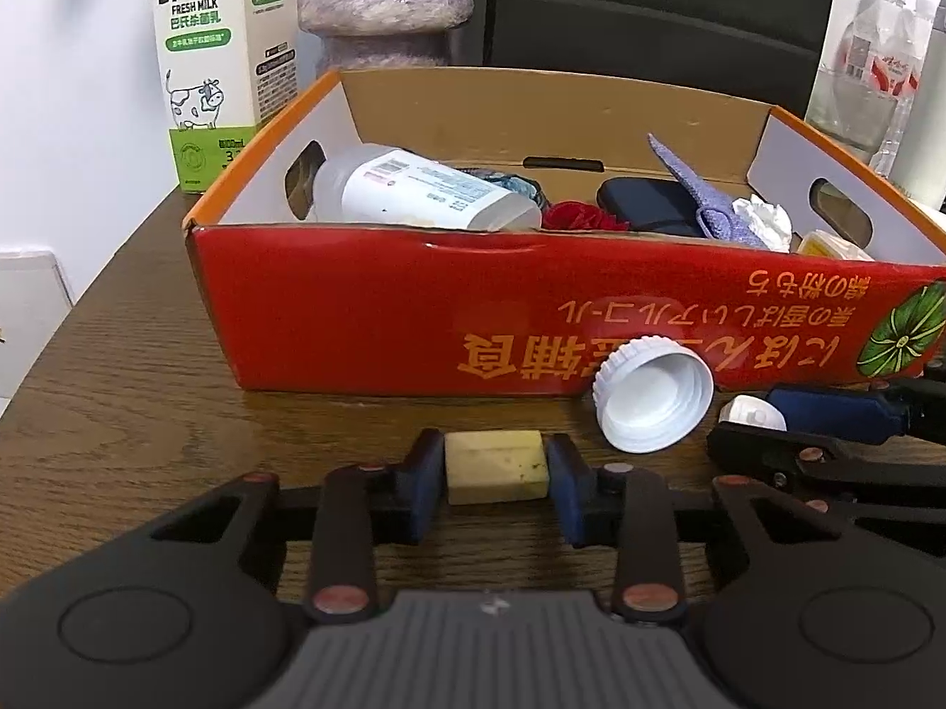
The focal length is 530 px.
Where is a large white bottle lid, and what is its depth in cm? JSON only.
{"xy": [653, 402], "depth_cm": 17.5}
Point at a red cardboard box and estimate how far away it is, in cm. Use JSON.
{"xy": [389, 309], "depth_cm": 16.1}
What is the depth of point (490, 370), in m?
0.182
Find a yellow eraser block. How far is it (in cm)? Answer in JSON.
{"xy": [495, 466], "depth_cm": 14.1}
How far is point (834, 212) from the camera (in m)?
0.285
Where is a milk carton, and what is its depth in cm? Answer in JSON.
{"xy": [222, 11], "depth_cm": 23.7}
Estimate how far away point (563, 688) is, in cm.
4.4
